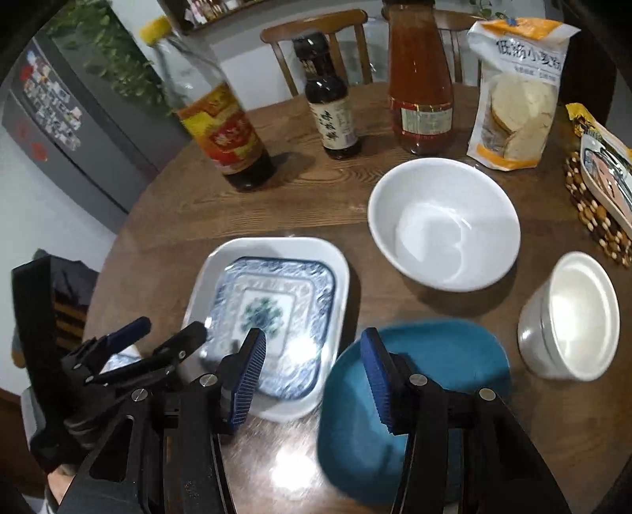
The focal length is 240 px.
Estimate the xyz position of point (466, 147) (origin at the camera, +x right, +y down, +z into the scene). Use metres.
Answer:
(0.188, -0.152, 0.229)

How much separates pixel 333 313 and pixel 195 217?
0.789ft

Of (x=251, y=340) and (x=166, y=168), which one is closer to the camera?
(x=251, y=340)

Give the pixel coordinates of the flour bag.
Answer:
[518,91]

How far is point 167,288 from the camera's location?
0.864 feet

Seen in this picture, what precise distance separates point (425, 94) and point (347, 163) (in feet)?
0.407

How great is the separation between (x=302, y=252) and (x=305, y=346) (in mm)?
83

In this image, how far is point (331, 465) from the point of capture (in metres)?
0.128

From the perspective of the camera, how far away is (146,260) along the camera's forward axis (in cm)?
30.6

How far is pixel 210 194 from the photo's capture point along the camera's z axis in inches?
12.56

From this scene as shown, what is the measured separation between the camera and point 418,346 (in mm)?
152

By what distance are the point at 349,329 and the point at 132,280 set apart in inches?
12.90

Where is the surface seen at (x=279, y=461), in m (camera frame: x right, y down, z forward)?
(-0.027, 0.151, 0.149)

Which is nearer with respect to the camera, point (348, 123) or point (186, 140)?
point (348, 123)

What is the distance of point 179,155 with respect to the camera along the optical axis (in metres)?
0.441

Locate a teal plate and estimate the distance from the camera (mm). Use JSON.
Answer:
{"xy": [453, 355], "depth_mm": 143}

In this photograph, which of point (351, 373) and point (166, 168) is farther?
point (166, 168)

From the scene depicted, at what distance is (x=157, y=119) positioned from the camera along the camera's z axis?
0.843 meters

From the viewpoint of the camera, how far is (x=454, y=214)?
0.187 m
